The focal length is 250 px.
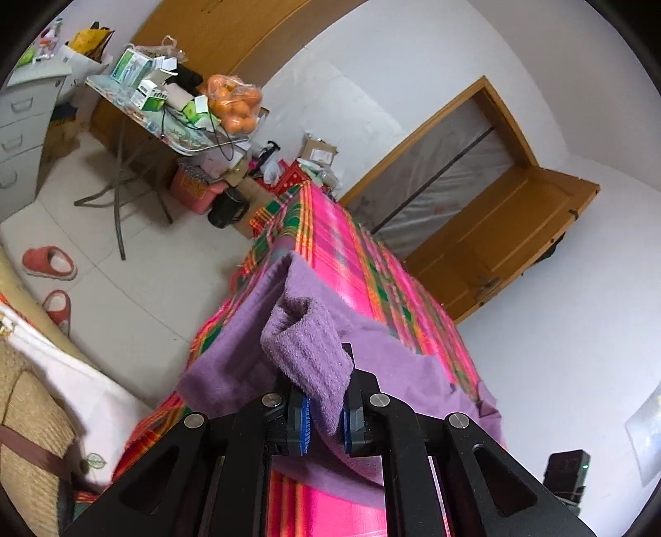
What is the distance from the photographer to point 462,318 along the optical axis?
1.278 m

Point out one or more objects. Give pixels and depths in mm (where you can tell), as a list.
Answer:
- purple garment (306, 351): 88 mm
- plaid-covered bed (372, 264)
- cluttered folding table (182, 141): 529 mm

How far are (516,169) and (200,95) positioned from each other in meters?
2.326

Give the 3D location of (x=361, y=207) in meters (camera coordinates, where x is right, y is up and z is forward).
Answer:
(0.273, 0.631, 2.029)

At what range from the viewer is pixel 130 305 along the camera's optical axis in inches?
28.16

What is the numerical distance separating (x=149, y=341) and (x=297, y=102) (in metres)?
1.599

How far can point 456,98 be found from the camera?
1256 millimetres

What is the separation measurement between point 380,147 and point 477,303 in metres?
1.168

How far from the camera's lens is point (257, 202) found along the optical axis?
146.7cm

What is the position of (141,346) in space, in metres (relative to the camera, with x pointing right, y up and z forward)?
(-0.630, -0.211, 0.672)

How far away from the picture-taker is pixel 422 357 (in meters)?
0.303

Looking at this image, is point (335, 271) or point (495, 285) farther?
point (495, 285)

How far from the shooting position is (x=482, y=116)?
1.498m

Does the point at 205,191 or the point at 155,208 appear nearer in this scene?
the point at 155,208

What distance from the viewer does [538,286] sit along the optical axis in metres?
1.163

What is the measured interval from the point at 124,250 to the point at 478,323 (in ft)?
6.364

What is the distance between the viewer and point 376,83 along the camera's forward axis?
1271mm
